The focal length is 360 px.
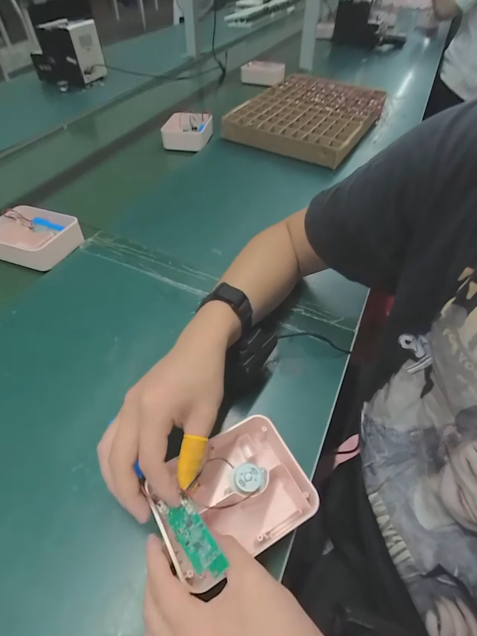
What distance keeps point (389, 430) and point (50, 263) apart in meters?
0.524

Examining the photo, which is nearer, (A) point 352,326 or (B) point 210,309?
(B) point 210,309

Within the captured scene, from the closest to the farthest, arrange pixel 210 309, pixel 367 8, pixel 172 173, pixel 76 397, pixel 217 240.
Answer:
1. pixel 210 309
2. pixel 76 397
3. pixel 172 173
4. pixel 217 240
5. pixel 367 8

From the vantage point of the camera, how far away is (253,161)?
2.681 ft

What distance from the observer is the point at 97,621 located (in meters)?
0.454

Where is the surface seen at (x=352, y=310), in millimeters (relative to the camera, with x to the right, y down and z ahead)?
(172, -12, 543)

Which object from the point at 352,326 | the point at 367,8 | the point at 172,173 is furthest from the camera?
the point at 367,8

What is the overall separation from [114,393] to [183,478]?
8.28 inches

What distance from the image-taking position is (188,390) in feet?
0.958

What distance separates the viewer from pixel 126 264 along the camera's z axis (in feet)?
1.807

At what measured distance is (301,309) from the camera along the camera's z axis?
0.505 meters

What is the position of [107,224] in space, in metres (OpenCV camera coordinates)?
(-0.294, -0.209, 0.810)

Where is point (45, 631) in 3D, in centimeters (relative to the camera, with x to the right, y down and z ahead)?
(-22.4, 36.5, 41.9)

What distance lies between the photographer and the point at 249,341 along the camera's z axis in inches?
15.28

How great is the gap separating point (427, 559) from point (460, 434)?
0.134 m

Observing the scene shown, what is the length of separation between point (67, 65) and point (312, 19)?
2.467 feet

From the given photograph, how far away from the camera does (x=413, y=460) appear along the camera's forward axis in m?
0.392

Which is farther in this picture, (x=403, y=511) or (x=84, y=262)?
(x=84, y=262)

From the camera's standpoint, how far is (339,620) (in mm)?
278

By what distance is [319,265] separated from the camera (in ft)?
1.555

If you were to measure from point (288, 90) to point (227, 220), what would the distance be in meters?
0.403

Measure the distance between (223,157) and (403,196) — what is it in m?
0.579

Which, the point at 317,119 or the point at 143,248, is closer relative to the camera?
the point at 143,248
